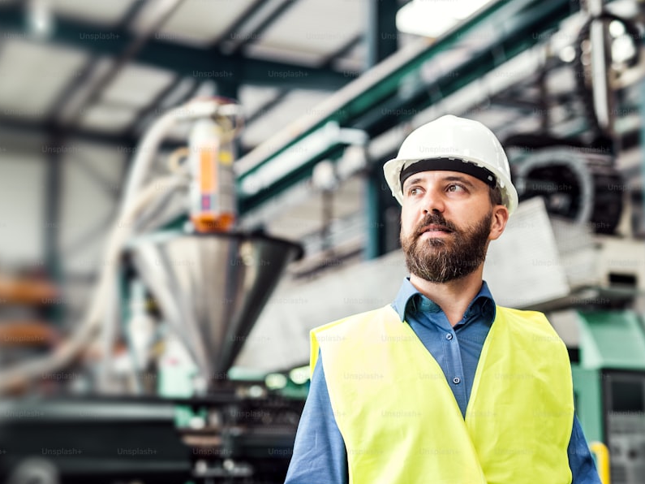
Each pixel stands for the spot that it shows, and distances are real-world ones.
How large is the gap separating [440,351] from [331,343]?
0.23m

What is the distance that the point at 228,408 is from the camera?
4506 millimetres

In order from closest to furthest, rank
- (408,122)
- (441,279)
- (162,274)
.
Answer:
(441,279)
(162,274)
(408,122)

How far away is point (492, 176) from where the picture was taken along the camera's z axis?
1.82 metres

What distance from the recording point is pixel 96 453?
12.9 ft

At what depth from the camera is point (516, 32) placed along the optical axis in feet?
16.2

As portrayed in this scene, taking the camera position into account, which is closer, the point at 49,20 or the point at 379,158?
the point at 379,158

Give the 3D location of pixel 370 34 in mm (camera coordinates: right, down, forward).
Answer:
(379, -1639, 6361)

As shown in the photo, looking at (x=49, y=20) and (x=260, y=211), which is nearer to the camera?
(x=49, y=20)

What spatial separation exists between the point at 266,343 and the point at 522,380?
4789 mm

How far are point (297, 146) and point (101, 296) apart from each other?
87.8 inches

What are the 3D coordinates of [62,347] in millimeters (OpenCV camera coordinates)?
(-2139, 864, 6728)

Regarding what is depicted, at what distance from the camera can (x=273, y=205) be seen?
10.7 meters

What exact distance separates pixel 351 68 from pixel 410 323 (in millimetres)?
7594

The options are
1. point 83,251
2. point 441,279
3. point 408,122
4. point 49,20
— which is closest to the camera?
point 441,279

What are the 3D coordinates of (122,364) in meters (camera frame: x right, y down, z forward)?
(-1.58, 0.97, 6.46)

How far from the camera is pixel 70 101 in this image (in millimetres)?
9728

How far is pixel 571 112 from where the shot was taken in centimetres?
815

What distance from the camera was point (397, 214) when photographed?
21.1ft

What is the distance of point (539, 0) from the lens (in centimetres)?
471

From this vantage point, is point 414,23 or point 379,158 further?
point 379,158

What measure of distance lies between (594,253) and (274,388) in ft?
9.10

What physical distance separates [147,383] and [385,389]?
199 inches
